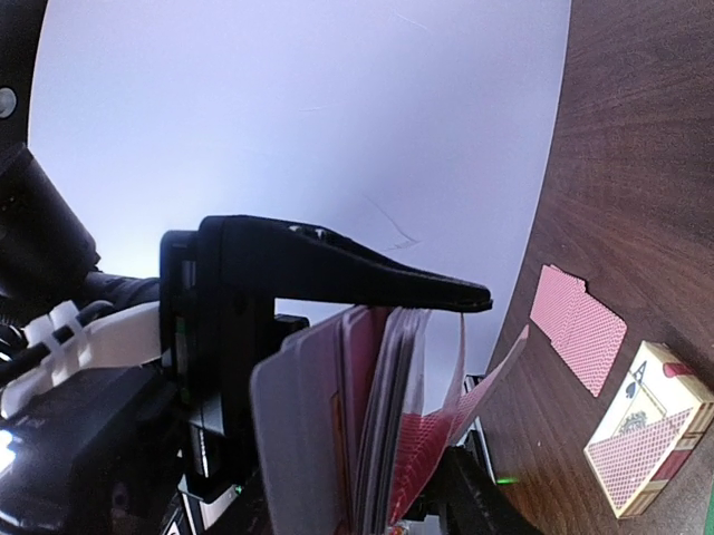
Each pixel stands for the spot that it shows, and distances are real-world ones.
Length of the straight line joining the spot at pixel [114, 91] and the spot at pixel [211, 475]? Tell me briefly. Roughly 25.4 inches.
Camera distance of the spot at pixel [349, 504]? Tell me briefly. Approximately 3.2 inches.
Tell me how far into the scene the spot at pixel [482, 40] sits, measured from the camera. Answer in a sentence. It's about 17.3 inches away.
Which is closer: the spot at pixel [211, 475], the spot at pixel [61, 60]? Answer in a sentence. The nearer one is the spot at pixel [211, 475].
Out of the spot at pixel [114, 91] and the spot at pixel [359, 302], which is closer in? Tell me briefly. Going with the spot at pixel [359, 302].
What's the depth of the spot at pixel [504, 136] in this frame? Tell me briefly. Roughly 18.5 inches from the viewpoint.
